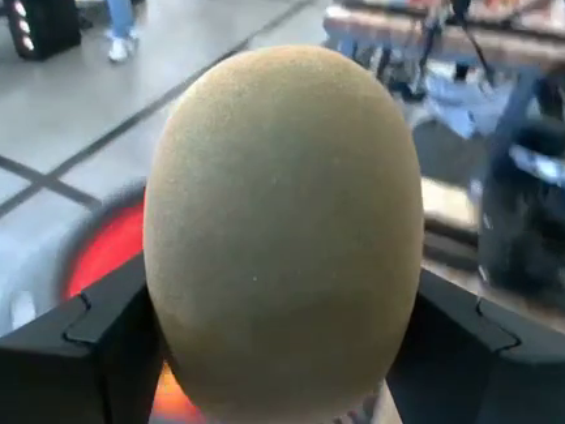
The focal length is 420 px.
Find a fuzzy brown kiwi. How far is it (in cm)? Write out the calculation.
Position in the image: (286, 218)
Endpoints: (144, 235), (423, 235)
Span in pixels = 423 - 144 = 279 px
Actual span: about 4.6 cm
Depth = focal length * actual span / span in pixels = 420 * 4.6 / 279 = 6.9 cm
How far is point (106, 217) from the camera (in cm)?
29.7
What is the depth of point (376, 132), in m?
0.067
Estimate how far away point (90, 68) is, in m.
2.960
